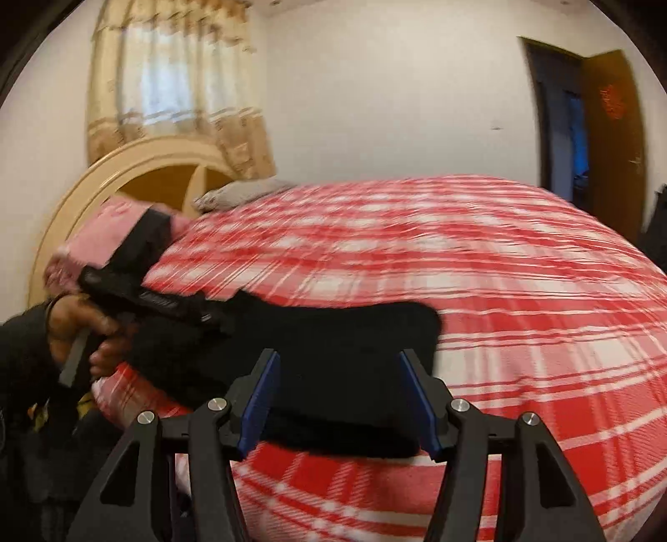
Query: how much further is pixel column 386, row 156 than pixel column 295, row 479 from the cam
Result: roughly 6.3 feet
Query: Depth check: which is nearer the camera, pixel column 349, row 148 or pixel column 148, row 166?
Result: pixel column 148, row 166
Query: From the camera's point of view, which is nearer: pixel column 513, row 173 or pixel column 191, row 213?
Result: pixel column 191, row 213
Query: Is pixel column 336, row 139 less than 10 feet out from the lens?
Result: yes
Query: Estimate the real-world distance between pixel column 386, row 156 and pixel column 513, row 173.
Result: roughly 4.0 feet
